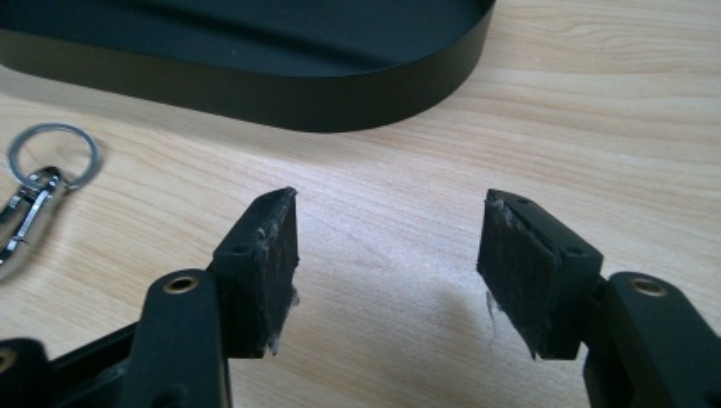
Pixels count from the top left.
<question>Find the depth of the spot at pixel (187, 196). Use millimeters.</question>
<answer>144</answer>
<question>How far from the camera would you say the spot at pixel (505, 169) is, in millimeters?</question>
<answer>144</answer>
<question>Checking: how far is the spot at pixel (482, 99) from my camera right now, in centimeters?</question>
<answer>16.4</answer>
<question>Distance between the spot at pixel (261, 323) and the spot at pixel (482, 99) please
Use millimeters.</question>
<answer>137</answer>
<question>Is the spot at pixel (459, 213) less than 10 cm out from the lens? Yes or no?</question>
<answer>No</answer>
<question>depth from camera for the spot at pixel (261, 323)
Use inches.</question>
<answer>2.8</answer>
